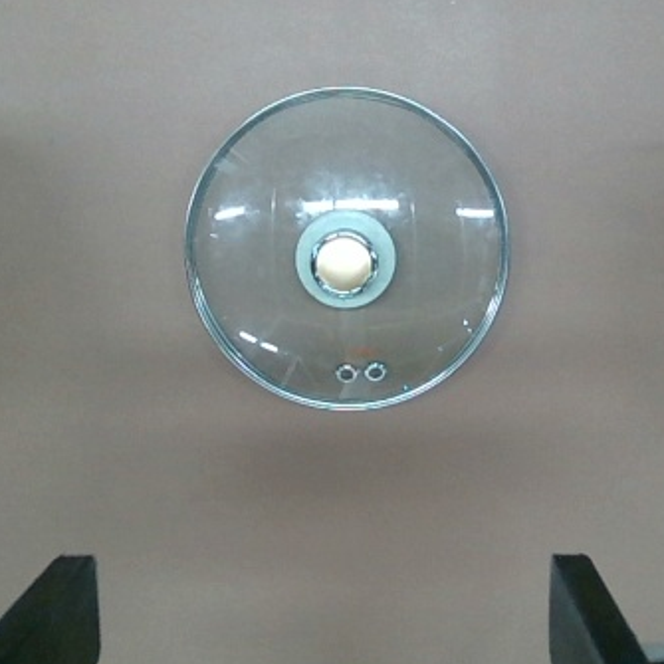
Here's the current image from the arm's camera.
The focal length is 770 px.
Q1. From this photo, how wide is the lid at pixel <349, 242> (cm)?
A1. 23.6

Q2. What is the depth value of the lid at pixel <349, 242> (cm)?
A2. 51.4

